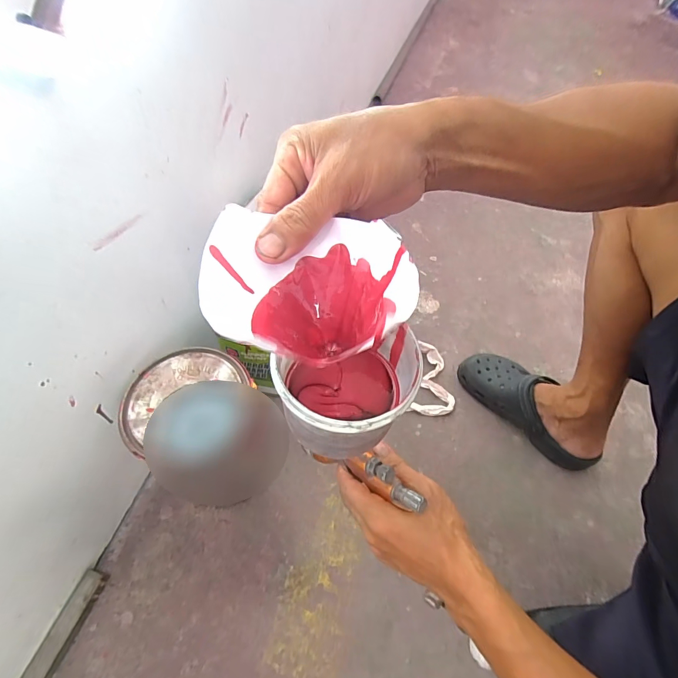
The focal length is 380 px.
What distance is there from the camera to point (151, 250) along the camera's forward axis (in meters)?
0.50

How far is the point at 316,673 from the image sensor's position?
0.51 m

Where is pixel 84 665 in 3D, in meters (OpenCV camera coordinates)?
(-0.333, 0.426, 0.502)

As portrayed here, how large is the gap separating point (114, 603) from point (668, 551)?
2.183ft

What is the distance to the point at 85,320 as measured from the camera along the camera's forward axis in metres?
0.42

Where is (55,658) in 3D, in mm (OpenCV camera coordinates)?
(-363, 409, 492)

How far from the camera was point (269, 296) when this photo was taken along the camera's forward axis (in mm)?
242

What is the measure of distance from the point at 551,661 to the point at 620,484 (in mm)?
503

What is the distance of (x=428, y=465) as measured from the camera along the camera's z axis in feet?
2.14

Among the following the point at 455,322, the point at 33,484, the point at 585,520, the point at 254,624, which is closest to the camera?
the point at 33,484

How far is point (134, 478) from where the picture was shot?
0.60 meters

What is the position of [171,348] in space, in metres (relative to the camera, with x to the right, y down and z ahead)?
(-0.253, 0.014, 0.581)

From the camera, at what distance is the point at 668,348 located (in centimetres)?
43.9

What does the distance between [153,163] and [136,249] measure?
0.10 meters

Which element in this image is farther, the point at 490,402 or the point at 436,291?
the point at 436,291

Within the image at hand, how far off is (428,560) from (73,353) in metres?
0.42

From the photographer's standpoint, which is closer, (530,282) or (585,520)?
(585,520)

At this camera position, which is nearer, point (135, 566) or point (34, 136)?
point (34, 136)

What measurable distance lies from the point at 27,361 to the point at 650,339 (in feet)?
2.26

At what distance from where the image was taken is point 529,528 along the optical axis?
2.017ft

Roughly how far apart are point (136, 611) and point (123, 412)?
291 millimetres

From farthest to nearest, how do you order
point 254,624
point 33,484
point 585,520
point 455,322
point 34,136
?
point 455,322 > point 585,520 > point 254,624 > point 33,484 > point 34,136

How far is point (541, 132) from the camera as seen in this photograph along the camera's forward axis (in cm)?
27.2
